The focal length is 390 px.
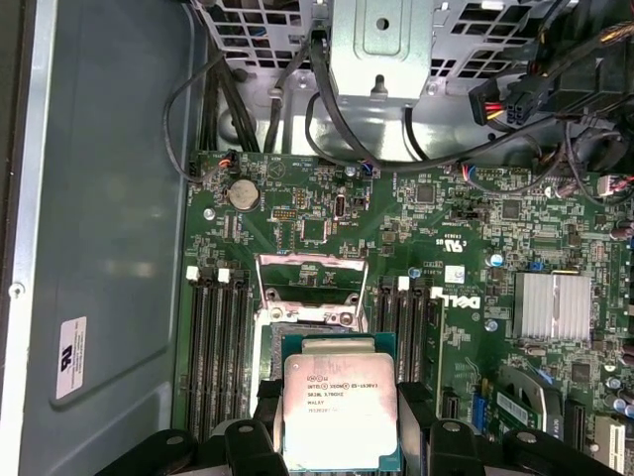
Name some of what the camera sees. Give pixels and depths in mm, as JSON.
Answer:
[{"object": "cpu cover", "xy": [312, 271], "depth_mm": 266}, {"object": "finned heatsink", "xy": [552, 306], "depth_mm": 249}, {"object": "green board", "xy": [466, 228], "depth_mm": 264}]

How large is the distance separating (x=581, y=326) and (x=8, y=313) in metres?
0.295

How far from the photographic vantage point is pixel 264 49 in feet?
0.825

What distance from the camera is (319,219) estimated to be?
267 mm

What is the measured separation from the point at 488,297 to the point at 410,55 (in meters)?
0.163

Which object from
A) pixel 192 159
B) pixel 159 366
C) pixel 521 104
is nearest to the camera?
pixel 521 104

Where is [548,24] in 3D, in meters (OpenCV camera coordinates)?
(0.113, -0.107, 0.189)

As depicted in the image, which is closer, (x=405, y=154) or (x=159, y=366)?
(x=159, y=366)

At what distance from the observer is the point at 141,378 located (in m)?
0.222

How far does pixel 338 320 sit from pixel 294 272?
4.4cm

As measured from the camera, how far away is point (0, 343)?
0.391 ft

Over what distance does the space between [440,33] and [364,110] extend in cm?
7.5

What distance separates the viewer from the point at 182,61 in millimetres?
252

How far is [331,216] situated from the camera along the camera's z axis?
0.876 feet

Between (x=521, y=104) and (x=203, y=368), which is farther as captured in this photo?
(x=203, y=368)

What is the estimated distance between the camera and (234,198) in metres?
0.264

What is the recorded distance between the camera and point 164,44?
0.224 m

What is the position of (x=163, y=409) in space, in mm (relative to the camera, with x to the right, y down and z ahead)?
(-103, 112, 261)
